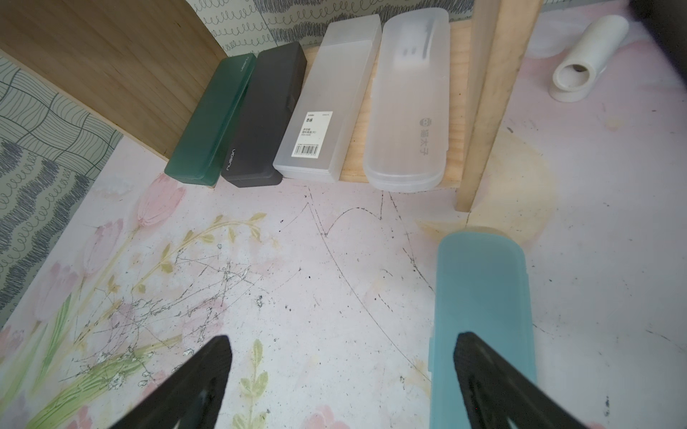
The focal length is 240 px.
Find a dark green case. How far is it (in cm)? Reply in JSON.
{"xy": [196, 159], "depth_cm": 30.3}
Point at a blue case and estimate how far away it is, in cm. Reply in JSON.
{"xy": [483, 283], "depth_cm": 21.9}
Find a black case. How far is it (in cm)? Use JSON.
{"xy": [273, 93], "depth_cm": 30.2}
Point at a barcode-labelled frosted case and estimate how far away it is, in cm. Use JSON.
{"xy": [325, 113], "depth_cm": 25.8}
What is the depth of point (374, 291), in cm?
26.3
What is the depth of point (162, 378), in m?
0.30
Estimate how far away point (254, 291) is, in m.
0.31
